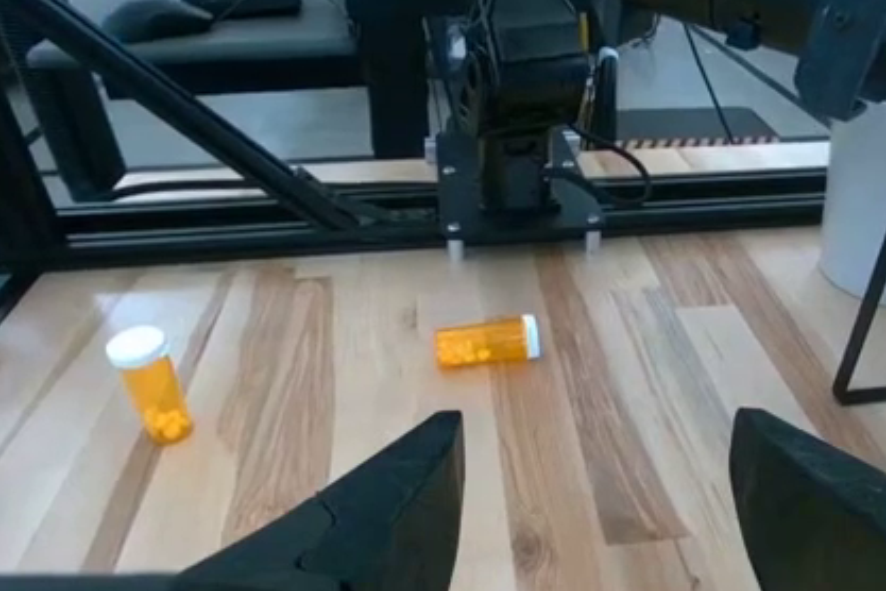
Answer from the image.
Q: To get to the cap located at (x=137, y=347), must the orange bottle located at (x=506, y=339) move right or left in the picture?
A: Left.
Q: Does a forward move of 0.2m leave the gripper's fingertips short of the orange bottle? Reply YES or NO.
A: YES.
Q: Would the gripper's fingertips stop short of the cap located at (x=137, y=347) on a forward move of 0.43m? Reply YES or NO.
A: NO.
